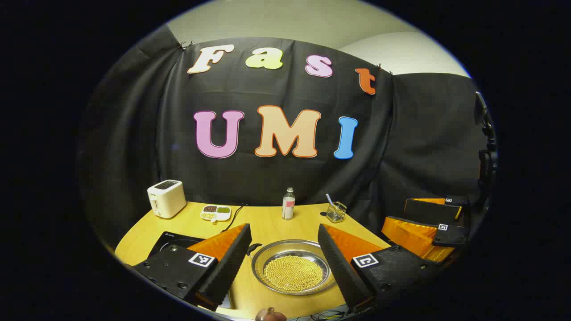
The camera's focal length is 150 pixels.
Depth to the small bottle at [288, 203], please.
68.0 cm
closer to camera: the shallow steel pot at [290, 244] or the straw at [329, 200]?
the shallow steel pot
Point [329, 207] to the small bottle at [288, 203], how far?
23.9 cm
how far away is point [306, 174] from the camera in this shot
84.0 cm
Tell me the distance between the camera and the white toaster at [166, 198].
45.5 cm
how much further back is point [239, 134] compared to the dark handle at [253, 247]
28.5 cm
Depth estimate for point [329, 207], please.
72.9 cm
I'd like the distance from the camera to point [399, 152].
68.0 cm
